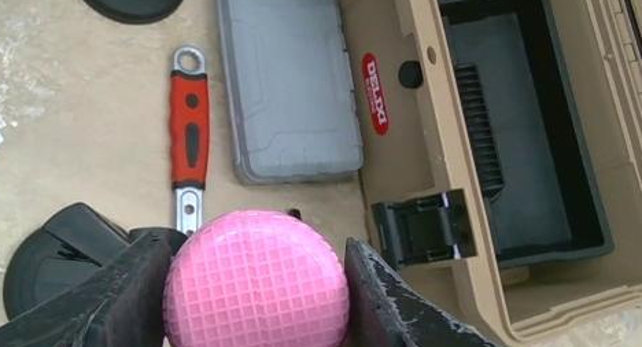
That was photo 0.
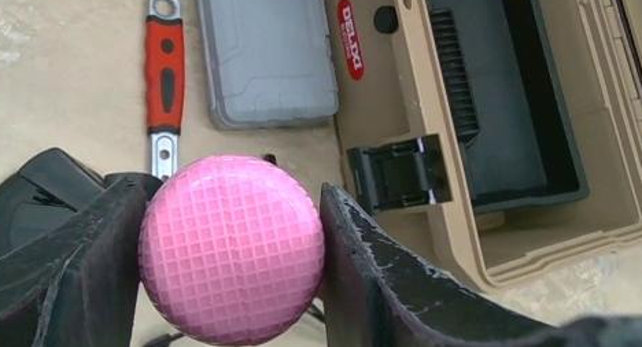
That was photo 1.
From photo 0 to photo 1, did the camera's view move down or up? down
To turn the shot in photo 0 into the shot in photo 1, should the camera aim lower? yes
